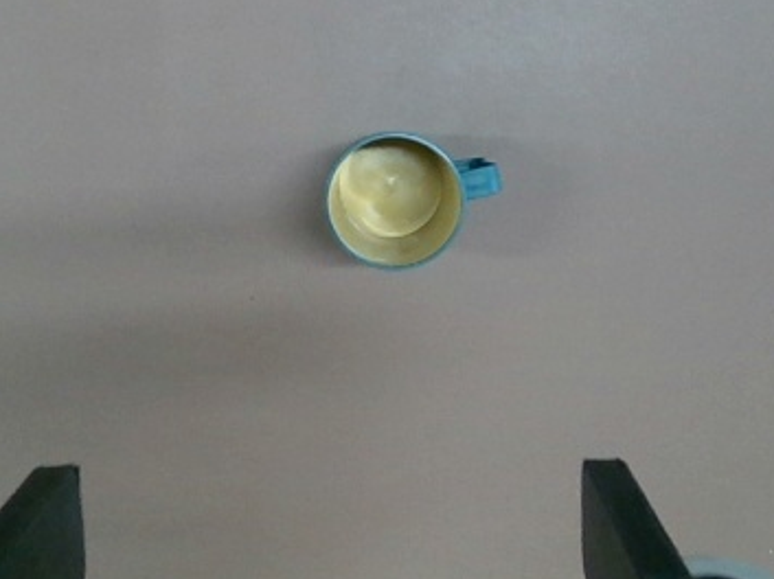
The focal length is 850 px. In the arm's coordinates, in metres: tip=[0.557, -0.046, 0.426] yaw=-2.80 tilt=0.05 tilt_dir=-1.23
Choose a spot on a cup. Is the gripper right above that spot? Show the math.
Cup: at (395, 194)
Spot straight below the gripper: (368, 213)
Offset right in the image ≈ 0.019 m
Offset up in the image ≈ 0.014 m
Image right, in the arm's axes = (cos(yaw), sin(yaw)) = (cos(-2.80), sin(-2.80)) = (-0.942, -0.335)
Image up, in the arm's axes = (-sin(yaw), cos(yaw)) = (0.335, -0.942)
Move = offset right × image right + offset up × image up = 0.019 × (-0.942, -0.335) + 0.014 × (0.335, -0.942) = (-0.013, -0.020) m
Target = tip + move = (0.557, -0.046) + (-0.013, -0.020) = (0.544, -0.066) m
Length of the move = √((-0.013)² + (-0.020)²) = 0.024 m
Lined up (within 0.02 m)? 0.024 ≥ 0.02, so no
